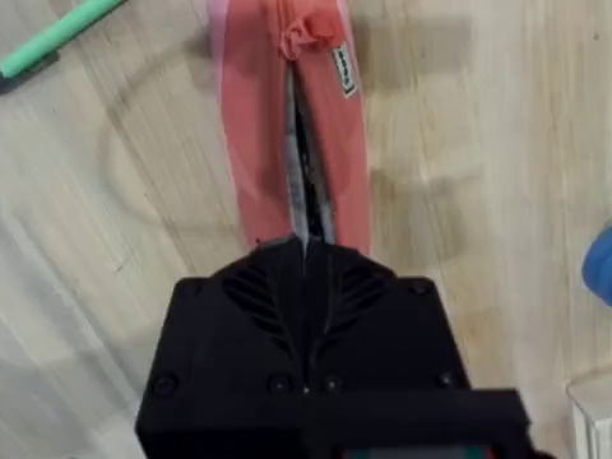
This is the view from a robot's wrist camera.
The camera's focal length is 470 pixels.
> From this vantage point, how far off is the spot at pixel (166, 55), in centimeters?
Estimated at 28.1 cm.
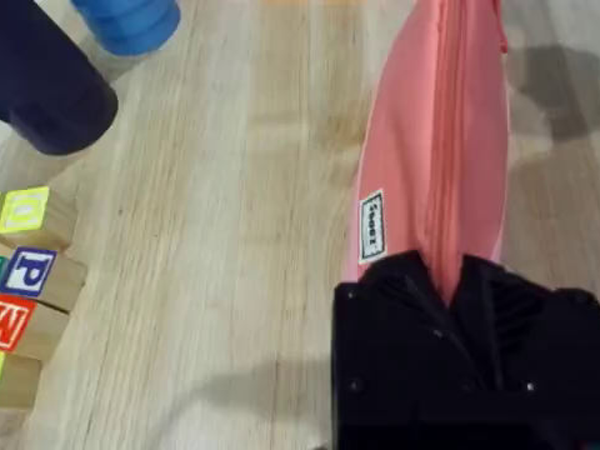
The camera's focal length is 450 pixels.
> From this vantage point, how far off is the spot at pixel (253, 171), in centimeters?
Estimated at 31.8 cm.
